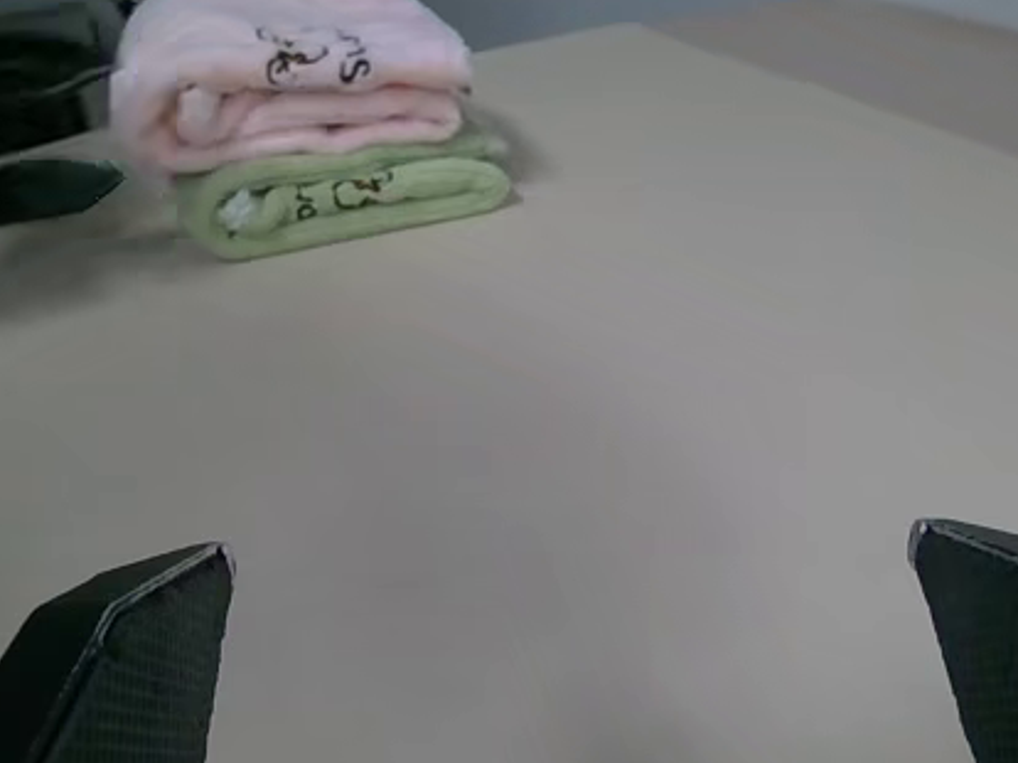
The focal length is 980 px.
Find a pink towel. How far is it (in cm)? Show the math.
Position in the image: (242, 65)
Opposite edges: (111, 83), (458, 39)
Size in the image = √((458 − 111)² + (83 − 39)²) = 350 px
True size ≈ 15.5 cm
Distance from the camera = focal length × true size / size in the image = 980 × 15.5 / 350 = 43.4 cm
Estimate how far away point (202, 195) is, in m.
0.43
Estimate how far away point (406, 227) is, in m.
0.47
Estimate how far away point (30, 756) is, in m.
0.06
